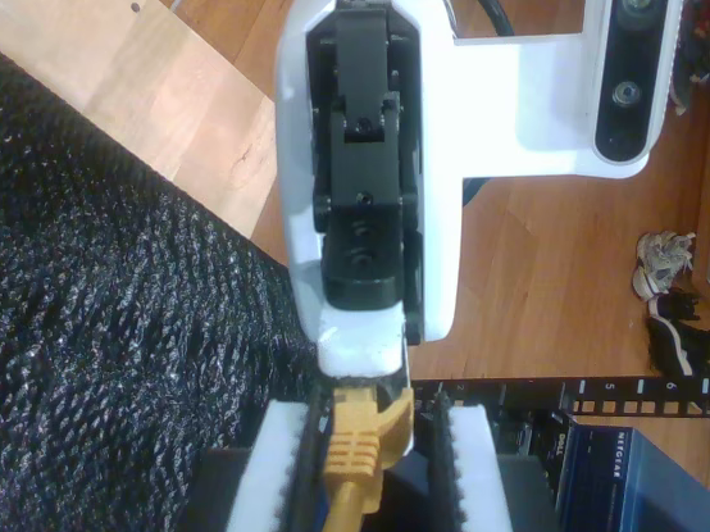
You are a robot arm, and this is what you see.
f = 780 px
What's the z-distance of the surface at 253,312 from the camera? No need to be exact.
Roughly 22 in from the viewpoint.

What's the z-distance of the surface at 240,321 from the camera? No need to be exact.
Roughly 22 in from the viewpoint.

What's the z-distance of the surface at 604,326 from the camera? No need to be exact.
Roughly 89 in from the viewpoint.

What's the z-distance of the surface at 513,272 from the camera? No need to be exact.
Roughly 78 in from the viewpoint.

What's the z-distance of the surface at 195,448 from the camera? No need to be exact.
Roughly 21 in from the viewpoint.

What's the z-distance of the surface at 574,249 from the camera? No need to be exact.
Roughly 86 in from the viewpoint.

